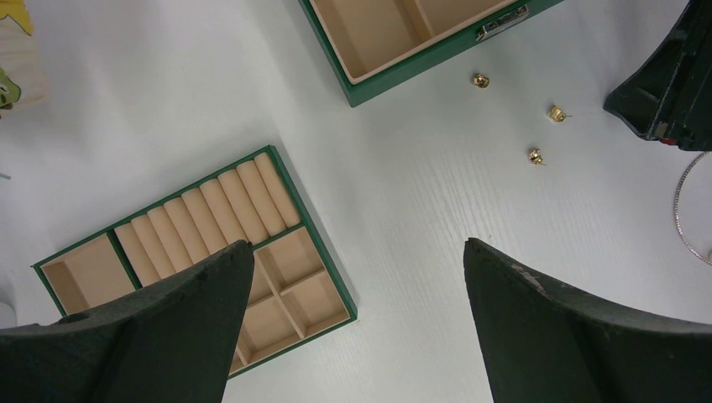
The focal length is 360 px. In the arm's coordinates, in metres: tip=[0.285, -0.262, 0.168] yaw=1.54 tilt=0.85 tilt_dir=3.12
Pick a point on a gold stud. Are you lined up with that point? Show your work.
Gold stud: pixel (480, 81)
Going straight down, the gripper lands at: (361, 218)
Error right in the picture: about 0.099 m
Error up in the picture: about 0.111 m
Picture right, in the arm's axes = (cos(yaw), sin(yaw)) = (cos(1.54), sin(1.54)) = (0.031, 1.000)
Picture up, in the arm's axes = (-sin(yaw), cos(yaw)) = (-1.000, 0.031)
Move = error right * picture right + error up * picture up = 0.099 * (0.031, 1.000) + 0.111 * (-1.000, 0.031) = (-0.108, 0.102) m
Goal = tip + move = (0.285, -0.262) + (-0.108, 0.102) = (0.177, -0.160) m
Length of the move = sqrt((-0.108)^2 + 0.102^2) = 0.149 m
Lined up (within 0.02 m)? 0.149 >= 0.02, so no
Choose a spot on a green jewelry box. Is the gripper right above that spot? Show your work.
Green jewelry box: pixel (241, 205)
Going straight down, the gripper lands at: (361, 218)
Error right in the picture: about -0.094 m
Error up in the picture: about 0.013 m
Picture right, in the arm's axes = (cos(yaw), sin(yaw)) = (cos(1.54), sin(1.54)) = (0.031, 1.000)
Picture up, in the arm's axes = (-sin(yaw), cos(yaw)) = (-1.000, 0.031)
Move = error right * picture right + error up * picture up = -0.094 * (0.031, 1.000) + 0.013 * (-1.000, 0.031) = (-0.016, -0.094) m
Goal = tip + move = (0.285, -0.262) + (-0.016, -0.094) = (0.269, -0.356) m
Length of the move = sqrt((-0.016)^2 + (-0.094)^2) = 0.095 m
Lined up (within 0.02 m)? 0.095 >= 0.02, so no
